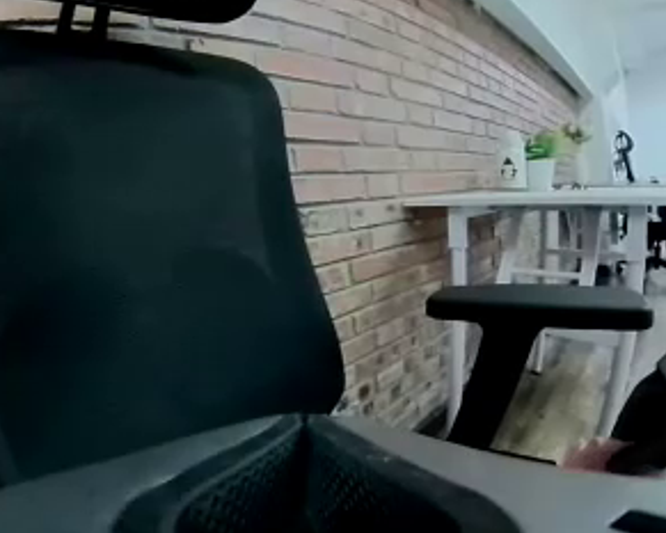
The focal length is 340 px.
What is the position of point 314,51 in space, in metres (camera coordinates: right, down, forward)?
(-0.038, -0.530, 0.756)

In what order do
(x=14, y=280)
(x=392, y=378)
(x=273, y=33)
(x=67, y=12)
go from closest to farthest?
(x=14, y=280) → (x=67, y=12) → (x=273, y=33) → (x=392, y=378)

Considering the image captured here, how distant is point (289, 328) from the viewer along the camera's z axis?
47.0 cm

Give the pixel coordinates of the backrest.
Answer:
(72, 241)

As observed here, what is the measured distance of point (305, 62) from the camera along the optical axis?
0.740m

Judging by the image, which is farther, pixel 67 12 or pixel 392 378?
pixel 392 378

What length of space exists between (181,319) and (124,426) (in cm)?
13.1

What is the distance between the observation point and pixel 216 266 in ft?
1.352

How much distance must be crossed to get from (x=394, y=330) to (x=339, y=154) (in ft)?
1.746

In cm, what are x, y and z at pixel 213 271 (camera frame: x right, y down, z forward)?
(-14.7, 0.7, 40.9)

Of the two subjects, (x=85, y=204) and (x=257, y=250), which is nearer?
(x=85, y=204)

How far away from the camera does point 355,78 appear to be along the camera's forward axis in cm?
86.0

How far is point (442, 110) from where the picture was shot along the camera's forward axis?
1.188 m

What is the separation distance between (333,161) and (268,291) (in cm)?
47.0

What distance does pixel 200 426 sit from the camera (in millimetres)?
358

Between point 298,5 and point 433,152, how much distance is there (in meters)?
0.654

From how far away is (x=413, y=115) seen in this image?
1048mm

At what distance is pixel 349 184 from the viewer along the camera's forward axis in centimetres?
85.6
